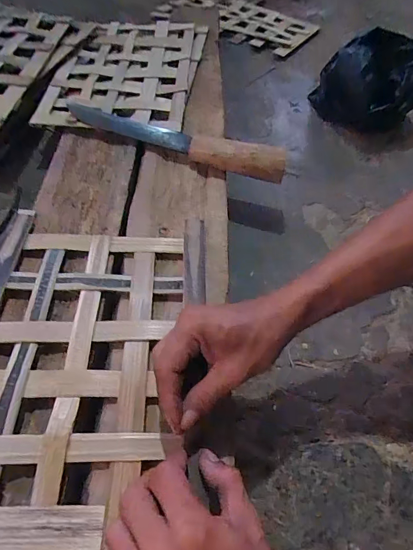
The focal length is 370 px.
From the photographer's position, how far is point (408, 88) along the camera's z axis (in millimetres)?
620

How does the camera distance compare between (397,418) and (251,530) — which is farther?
(397,418)

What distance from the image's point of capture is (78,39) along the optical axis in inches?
25.96

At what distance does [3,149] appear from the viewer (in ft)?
1.751

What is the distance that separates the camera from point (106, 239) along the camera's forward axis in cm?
41.4

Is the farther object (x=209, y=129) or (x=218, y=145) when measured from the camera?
(x=209, y=129)

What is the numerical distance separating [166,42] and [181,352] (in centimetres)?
64.2

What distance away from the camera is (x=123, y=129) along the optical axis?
0.523m

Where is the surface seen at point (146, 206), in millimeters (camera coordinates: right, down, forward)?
(-76, -87, 464)

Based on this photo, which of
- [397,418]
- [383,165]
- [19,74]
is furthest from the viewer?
[383,165]

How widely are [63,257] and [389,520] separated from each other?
0.405 m

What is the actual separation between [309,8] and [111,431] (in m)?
1.213

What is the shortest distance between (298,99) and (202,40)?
223mm

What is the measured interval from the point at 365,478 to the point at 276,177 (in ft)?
1.162

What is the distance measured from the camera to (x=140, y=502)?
237 millimetres

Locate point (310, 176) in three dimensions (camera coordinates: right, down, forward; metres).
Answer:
(0.172, -0.163, 0.604)

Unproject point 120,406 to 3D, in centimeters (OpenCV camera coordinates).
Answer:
(-7.4, 11.2, 31.2)

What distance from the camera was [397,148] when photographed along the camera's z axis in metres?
0.673

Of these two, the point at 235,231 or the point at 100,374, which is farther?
the point at 235,231

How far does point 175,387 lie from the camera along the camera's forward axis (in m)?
0.263

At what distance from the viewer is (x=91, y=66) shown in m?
0.631

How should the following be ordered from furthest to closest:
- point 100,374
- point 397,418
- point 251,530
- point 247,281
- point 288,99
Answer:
point 288,99 > point 247,281 > point 397,418 > point 100,374 > point 251,530

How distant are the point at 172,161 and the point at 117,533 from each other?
426 millimetres
